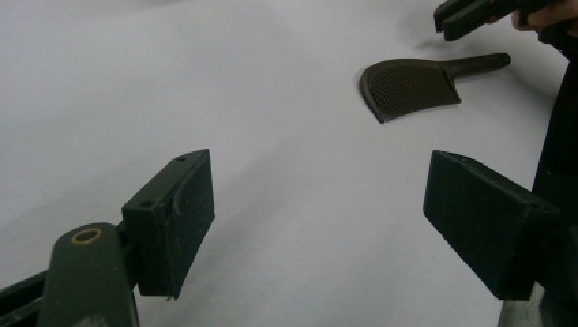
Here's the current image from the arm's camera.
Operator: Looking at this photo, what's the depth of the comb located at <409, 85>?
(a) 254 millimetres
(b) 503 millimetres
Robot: (a) 254 millimetres
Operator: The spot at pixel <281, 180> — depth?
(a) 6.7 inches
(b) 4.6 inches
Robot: (a) 6.7 inches
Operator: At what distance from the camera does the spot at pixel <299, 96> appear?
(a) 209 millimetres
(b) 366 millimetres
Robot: (a) 209 millimetres
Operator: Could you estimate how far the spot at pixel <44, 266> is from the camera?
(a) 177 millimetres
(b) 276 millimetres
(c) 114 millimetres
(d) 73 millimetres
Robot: (c) 114 millimetres
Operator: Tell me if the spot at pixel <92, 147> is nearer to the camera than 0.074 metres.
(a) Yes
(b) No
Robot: (b) No
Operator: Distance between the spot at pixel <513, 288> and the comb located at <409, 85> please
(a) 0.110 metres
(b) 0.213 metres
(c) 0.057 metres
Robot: (b) 0.213 metres
